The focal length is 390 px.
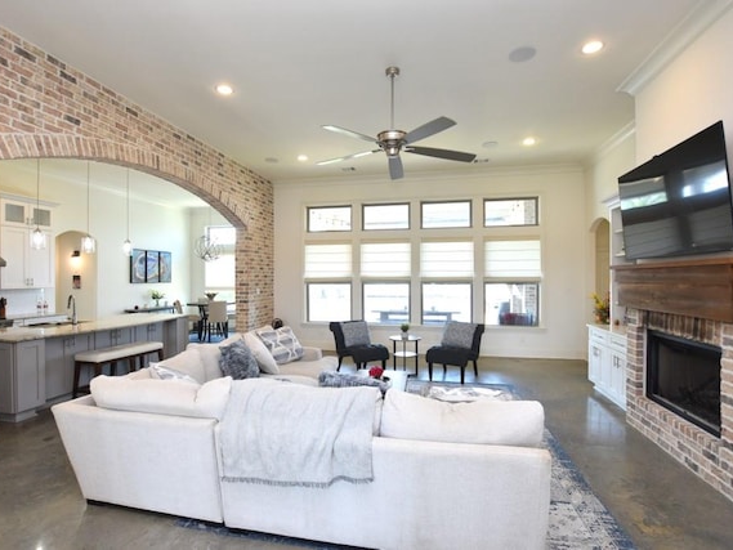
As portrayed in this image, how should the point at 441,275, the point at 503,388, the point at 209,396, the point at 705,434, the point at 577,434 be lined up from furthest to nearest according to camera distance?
1. the point at 441,275
2. the point at 503,388
3. the point at 577,434
4. the point at 705,434
5. the point at 209,396

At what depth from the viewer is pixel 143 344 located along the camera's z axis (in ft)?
17.1

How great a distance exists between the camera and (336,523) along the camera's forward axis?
2131 millimetres

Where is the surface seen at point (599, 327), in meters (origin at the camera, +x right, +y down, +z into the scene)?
(2.99, 0.68, 5.18)

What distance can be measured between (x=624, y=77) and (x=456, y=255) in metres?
3.90

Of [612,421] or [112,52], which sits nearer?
[112,52]

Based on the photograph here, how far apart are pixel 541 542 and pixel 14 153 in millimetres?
4450

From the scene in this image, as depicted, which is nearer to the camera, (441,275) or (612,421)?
(612,421)

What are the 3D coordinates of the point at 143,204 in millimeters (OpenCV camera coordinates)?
(-5231, -1661, 9086)

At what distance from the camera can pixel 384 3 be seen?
284 centimetres

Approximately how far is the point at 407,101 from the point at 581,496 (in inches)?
155

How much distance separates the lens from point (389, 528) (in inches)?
81.4

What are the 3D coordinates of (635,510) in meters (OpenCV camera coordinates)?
(1.73, 1.52, 2.60)

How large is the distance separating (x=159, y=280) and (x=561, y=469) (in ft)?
30.7

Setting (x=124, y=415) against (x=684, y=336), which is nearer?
(x=124, y=415)

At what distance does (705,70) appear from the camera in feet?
10.2

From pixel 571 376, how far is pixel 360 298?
3.82m

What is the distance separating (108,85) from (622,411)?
6.45 m

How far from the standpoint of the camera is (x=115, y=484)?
7.92ft

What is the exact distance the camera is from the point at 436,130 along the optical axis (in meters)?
3.32

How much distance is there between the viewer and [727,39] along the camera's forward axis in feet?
9.43

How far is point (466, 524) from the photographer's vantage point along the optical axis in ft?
6.48

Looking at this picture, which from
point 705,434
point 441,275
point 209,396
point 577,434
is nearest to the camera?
point 209,396
